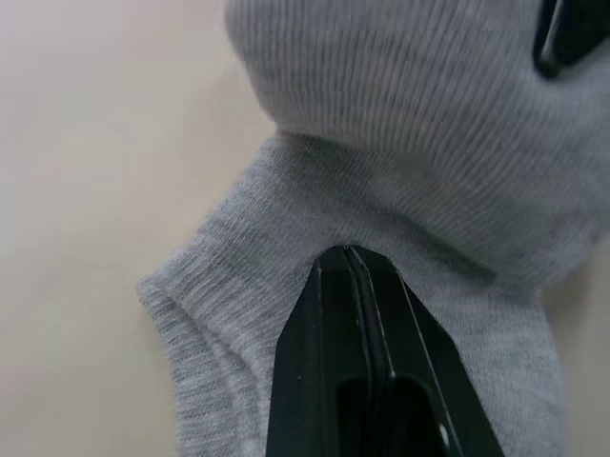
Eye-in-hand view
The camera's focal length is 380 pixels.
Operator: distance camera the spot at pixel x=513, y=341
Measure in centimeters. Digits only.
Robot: 8.4
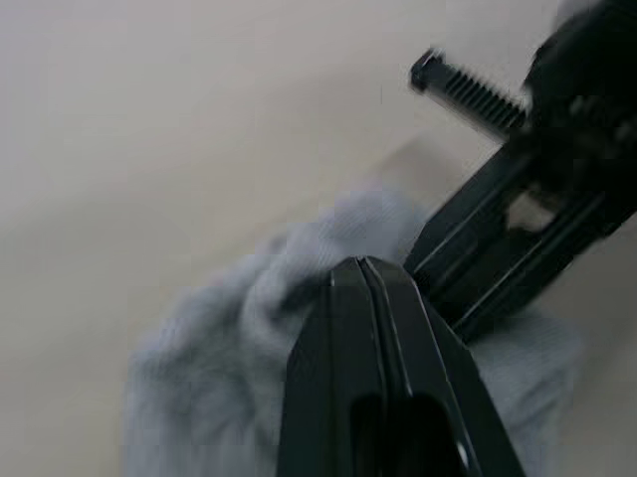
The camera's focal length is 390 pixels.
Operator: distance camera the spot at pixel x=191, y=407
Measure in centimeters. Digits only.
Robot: 8.3
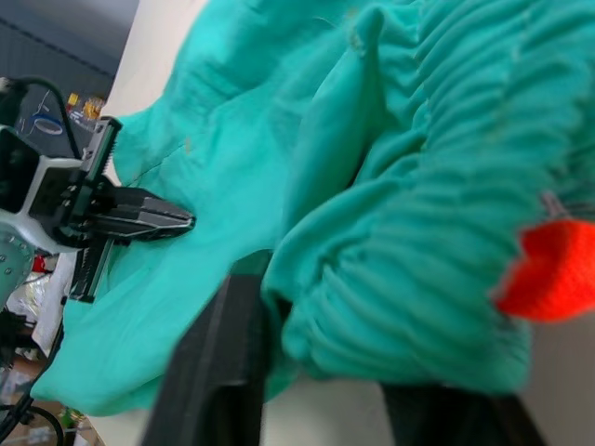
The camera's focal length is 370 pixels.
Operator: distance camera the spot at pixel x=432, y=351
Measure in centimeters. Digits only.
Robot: 5.8
